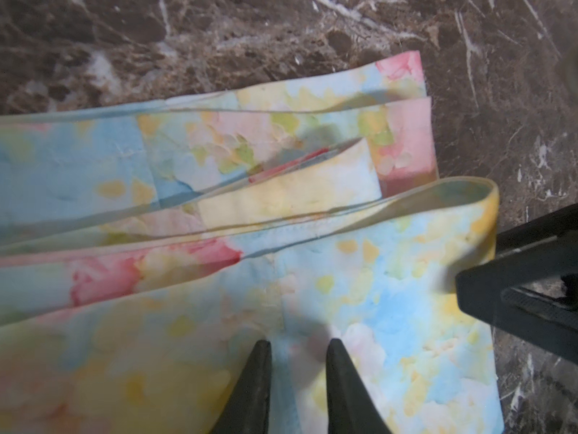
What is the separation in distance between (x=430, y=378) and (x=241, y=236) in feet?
0.366

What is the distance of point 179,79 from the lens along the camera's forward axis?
101 millimetres

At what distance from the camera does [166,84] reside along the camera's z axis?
9.9cm

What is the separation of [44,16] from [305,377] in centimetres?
15.3

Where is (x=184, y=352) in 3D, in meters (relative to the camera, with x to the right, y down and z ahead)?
(-0.035, 0.043, 0.084)

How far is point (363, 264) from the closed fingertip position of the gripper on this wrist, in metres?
0.043

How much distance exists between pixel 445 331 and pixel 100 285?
5.72 inches

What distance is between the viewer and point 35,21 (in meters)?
0.085

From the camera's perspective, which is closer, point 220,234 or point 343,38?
point 220,234

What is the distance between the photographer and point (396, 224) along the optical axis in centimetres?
10.1

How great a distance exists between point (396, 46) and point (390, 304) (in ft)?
0.482

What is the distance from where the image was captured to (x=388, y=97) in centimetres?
13.0

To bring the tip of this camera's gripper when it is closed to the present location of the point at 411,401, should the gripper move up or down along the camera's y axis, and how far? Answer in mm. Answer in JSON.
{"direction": "down", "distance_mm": 31}

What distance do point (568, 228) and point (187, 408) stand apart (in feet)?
0.639

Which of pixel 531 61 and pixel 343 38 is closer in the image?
pixel 343 38

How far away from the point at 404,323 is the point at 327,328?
0.039 m

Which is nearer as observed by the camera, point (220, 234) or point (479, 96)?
point (220, 234)

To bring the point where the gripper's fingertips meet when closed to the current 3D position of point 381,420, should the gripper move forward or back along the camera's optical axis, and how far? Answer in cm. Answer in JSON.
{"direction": "back", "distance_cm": 3.4}

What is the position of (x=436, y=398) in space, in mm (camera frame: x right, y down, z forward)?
(73, 83, 117)

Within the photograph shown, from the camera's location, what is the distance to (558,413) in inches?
7.63

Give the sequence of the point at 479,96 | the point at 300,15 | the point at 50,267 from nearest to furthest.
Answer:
the point at 50,267 < the point at 300,15 < the point at 479,96

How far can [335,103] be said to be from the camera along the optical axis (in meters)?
0.123

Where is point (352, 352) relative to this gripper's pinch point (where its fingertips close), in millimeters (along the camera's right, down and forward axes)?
(23, 3, 6)

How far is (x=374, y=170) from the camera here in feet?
0.354

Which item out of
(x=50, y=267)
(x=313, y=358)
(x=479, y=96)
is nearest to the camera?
(x=50, y=267)

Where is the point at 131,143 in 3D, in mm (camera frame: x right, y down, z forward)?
(-53, -24, 85)

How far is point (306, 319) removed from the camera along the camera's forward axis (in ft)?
0.314
